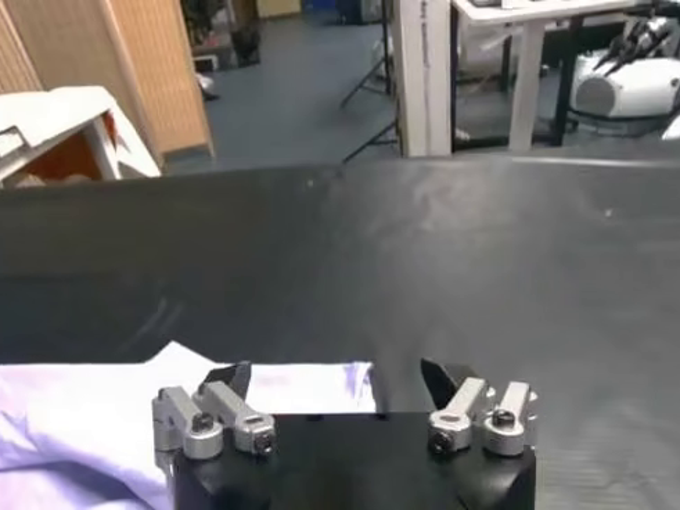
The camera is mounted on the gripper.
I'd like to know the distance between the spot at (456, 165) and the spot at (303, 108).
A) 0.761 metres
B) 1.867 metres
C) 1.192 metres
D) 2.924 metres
D
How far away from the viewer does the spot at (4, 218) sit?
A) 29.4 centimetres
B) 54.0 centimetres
B
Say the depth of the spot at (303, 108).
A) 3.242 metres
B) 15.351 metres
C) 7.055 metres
A
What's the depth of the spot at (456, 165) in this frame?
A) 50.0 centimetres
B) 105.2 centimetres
A
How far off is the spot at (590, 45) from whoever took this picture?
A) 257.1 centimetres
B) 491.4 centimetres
A
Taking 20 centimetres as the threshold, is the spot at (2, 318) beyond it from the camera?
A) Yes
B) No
A
